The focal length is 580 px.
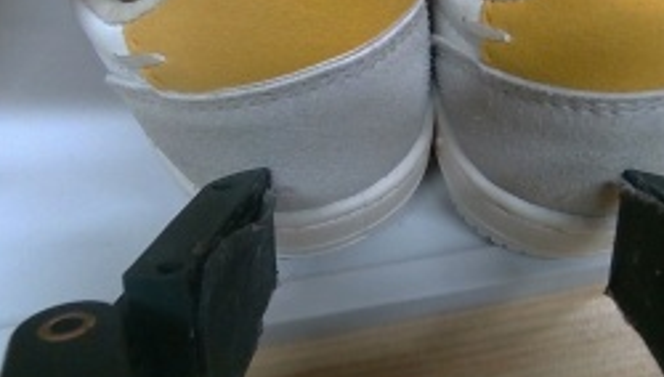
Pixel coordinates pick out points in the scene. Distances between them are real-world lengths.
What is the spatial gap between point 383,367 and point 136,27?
8.6cm

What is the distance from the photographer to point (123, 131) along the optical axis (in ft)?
0.491

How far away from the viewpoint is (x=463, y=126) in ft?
0.324

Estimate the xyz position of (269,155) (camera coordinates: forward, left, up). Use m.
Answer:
(0.094, 0.010, 0.005)

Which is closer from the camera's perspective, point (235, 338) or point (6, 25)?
point (235, 338)

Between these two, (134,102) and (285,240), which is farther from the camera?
(285,240)

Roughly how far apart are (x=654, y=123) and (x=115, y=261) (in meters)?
0.113

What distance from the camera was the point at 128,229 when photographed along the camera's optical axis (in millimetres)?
137

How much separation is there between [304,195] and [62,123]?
0.083 m

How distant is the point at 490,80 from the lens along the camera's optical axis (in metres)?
0.102

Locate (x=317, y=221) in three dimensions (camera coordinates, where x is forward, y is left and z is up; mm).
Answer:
(106, 2, -6)

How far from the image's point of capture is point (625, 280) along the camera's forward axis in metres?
0.088

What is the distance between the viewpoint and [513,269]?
127 millimetres

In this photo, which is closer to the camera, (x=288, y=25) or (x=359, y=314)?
(x=288, y=25)

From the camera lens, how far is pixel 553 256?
125 millimetres

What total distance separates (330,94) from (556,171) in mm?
39

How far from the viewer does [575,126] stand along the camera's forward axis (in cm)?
8.8

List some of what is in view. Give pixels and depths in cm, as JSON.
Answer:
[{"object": "shoes", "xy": [280, 86], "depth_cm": 8.4}]
